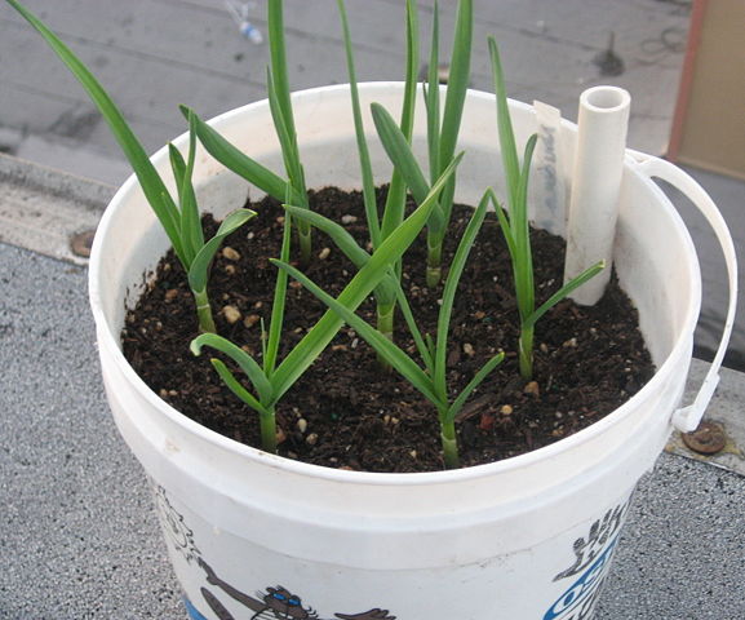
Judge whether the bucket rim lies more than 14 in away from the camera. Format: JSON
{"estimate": true}
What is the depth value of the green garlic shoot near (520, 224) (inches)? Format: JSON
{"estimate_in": 35.6}
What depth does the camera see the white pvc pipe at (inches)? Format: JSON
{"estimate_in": 37.8}
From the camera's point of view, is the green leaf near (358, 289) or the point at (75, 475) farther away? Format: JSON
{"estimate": "point at (75, 475)"}
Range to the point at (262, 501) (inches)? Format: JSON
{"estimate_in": 33.3}
